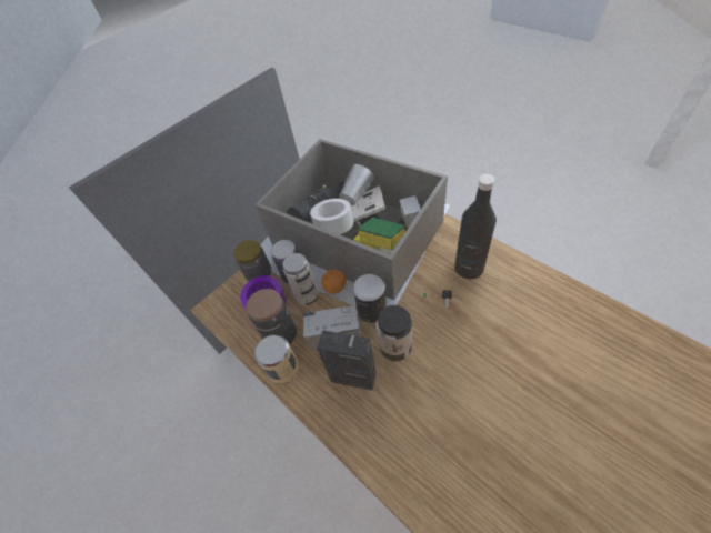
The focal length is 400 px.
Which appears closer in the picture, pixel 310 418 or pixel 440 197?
pixel 310 418

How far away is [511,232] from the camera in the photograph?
2076 mm

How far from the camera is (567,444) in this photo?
0.774m

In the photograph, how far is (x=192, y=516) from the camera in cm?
145.3

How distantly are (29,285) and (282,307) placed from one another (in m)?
2.130

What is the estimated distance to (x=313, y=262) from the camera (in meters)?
1.096

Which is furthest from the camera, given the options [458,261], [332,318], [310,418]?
[458,261]

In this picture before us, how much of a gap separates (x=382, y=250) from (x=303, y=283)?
0.225 m

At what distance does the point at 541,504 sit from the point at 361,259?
1.950ft

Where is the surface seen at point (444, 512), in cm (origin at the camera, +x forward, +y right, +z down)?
(73.0, 16.4, 45.0)

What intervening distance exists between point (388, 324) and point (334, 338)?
12.0 centimetres

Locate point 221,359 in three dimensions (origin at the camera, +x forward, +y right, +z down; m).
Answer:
(1.822, -0.611, 0.423)

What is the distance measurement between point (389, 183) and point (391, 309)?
44.0 cm

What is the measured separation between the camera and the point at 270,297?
880 mm

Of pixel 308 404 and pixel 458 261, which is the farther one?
pixel 458 261

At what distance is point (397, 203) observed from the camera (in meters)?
1.184

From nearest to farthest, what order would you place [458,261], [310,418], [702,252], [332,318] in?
[310,418], [332,318], [458,261], [702,252]

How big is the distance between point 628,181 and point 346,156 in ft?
6.115

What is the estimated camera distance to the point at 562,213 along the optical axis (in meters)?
2.115

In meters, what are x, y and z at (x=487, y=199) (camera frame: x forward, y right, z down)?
(0.832, 0.275, -0.140)

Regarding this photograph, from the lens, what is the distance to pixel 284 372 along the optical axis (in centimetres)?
86.4

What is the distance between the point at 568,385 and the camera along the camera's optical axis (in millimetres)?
840
